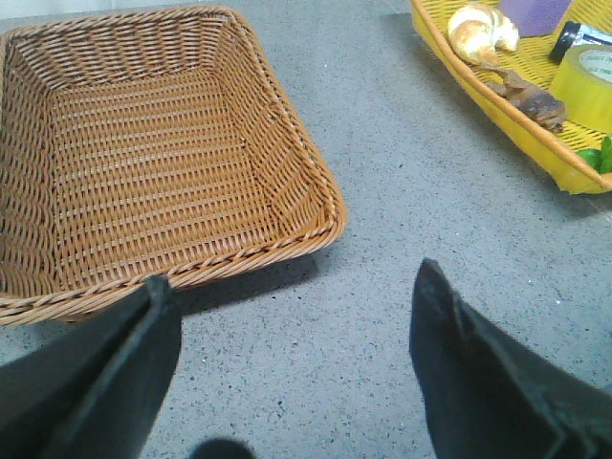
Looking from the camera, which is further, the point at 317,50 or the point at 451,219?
the point at 317,50

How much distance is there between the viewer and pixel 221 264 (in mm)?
295

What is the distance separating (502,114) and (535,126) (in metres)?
0.05

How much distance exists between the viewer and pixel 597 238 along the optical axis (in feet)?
1.37

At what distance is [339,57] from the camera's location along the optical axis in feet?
1.94

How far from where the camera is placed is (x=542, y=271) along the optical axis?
1.277ft

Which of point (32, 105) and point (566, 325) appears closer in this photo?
point (566, 325)

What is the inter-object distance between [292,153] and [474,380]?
31.3 centimetres

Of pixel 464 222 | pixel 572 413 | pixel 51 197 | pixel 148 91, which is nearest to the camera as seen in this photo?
pixel 572 413

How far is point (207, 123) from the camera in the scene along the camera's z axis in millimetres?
466

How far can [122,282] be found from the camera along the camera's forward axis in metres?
0.28

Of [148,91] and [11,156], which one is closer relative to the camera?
[11,156]

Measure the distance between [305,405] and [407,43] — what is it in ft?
1.60

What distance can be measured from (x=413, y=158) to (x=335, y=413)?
26.4 cm

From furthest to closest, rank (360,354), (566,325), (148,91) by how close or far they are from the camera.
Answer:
(148,91)
(566,325)
(360,354)

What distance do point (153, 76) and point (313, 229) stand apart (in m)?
0.30

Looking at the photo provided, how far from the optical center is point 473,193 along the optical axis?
17.47 inches

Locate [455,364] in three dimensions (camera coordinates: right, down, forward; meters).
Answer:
(0.028, 0.030, 0.090)

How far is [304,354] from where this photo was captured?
1.072ft

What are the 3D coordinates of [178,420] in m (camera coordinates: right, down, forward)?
(-0.080, 0.131, 0.293)

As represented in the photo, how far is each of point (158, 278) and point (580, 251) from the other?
407 millimetres

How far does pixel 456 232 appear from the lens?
411 millimetres

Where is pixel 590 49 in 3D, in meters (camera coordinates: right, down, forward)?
(0.326, -0.183, 0.543)
